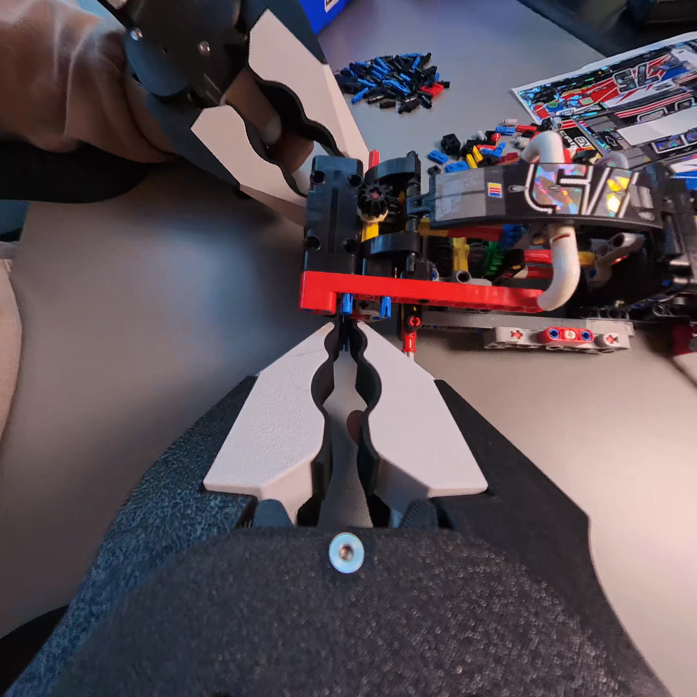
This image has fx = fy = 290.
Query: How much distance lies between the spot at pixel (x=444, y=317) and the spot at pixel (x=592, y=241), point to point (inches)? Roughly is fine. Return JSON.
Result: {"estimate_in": 3}
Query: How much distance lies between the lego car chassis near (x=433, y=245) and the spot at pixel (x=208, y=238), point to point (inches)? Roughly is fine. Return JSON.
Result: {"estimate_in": 7}
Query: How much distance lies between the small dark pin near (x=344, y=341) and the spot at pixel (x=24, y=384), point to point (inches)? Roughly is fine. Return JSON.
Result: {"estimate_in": 9}
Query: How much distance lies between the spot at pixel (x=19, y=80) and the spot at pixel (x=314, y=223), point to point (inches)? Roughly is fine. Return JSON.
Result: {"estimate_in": 11}
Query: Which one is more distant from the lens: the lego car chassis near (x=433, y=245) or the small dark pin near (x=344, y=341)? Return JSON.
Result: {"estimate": "lego car chassis"}
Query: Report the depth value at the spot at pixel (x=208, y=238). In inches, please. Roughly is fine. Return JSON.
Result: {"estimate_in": 9}
